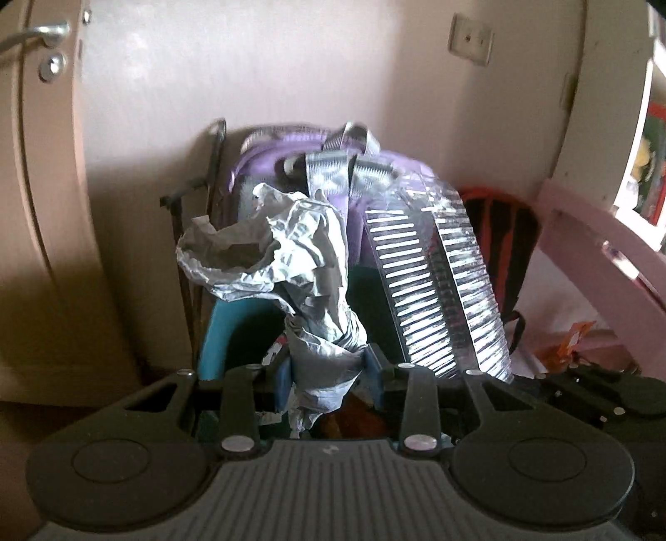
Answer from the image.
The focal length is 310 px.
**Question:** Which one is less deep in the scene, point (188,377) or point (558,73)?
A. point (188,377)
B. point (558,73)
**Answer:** A

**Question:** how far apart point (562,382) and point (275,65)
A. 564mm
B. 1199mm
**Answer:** A

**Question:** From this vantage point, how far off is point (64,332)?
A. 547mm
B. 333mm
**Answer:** A

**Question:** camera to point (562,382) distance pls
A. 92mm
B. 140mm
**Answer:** B

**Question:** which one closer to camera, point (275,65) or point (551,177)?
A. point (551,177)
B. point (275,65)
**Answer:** B

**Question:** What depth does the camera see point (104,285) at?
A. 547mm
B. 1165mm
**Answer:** A

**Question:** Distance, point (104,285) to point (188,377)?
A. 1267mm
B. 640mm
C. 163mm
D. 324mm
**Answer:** B

